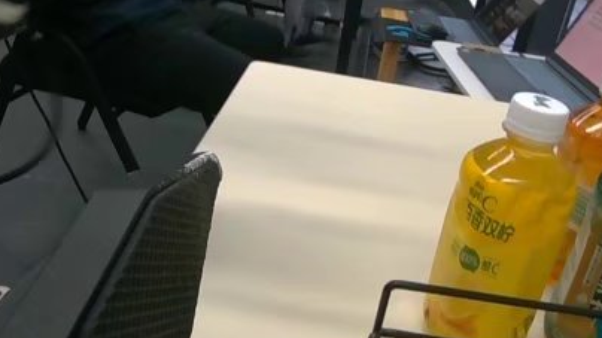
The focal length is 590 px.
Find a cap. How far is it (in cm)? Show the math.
Pixel: (537, 116)
Edges: (510, 108), (565, 127)
Size in the image = √((565 - 510)² + (127 - 108)²) = 58 px
True size ≈ 2.9 cm
Depth = focal length · true size / size in the image = 590 · 2.9 / 58 = 29.5 cm
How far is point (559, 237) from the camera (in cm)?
31.6
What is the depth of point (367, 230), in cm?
43.7
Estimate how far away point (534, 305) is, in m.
0.284
